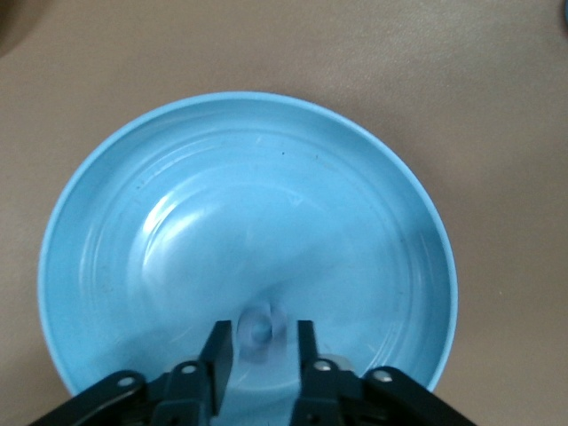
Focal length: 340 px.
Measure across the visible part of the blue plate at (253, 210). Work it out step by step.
Physical size ≈ 19.1 cm
Edge pixels: (40, 259), (452, 259)
Size in pixels = 452 − 40 = 412 px
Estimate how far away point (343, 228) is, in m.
0.174
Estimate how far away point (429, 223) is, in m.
0.156
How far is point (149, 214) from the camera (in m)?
0.176
